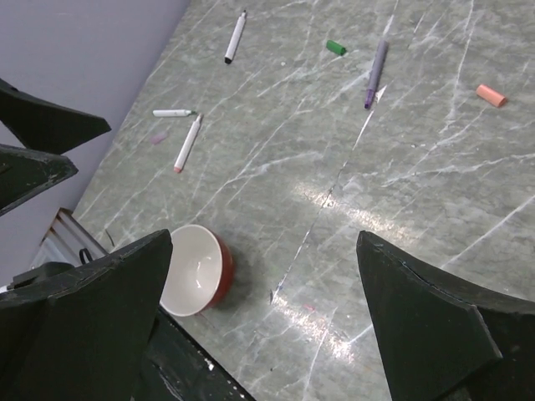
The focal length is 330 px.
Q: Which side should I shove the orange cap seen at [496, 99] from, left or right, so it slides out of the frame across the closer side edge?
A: left
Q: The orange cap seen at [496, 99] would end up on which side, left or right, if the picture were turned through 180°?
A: left
